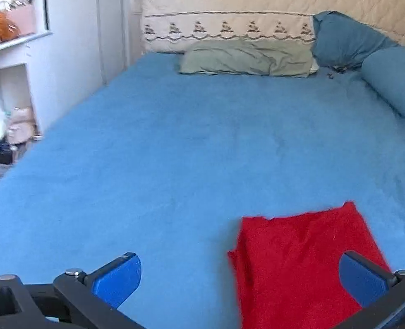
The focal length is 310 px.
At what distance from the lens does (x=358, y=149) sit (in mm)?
718

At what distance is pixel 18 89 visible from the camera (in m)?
1.121

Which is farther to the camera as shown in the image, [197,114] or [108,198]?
[197,114]

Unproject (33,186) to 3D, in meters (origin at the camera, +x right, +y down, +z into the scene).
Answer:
(-0.382, 0.042, 0.613)

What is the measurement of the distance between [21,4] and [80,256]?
1.054 meters

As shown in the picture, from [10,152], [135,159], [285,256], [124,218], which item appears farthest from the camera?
[10,152]

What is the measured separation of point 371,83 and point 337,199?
857mm

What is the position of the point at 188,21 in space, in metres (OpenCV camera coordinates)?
(-0.099, -0.848, 1.676)

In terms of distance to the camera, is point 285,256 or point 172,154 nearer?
point 285,256

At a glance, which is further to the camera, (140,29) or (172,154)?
(140,29)

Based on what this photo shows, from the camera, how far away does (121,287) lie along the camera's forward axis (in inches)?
4.65

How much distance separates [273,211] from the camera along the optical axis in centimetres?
53.1

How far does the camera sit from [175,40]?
173.0cm

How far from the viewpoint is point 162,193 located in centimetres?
59.3

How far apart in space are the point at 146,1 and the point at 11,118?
1087 mm

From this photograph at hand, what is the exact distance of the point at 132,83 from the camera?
4.105 ft

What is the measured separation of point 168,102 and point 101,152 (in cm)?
38.9

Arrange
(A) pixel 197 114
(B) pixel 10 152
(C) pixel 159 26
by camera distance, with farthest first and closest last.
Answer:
(C) pixel 159 26, (B) pixel 10 152, (A) pixel 197 114

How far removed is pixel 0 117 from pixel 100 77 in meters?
0.623

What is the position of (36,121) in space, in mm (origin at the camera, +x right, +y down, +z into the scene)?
(-651, -176, 1061)

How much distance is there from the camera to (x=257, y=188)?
0.596 metres

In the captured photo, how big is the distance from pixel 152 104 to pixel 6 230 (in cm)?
66.5

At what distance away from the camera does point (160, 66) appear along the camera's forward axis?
4.898 ft
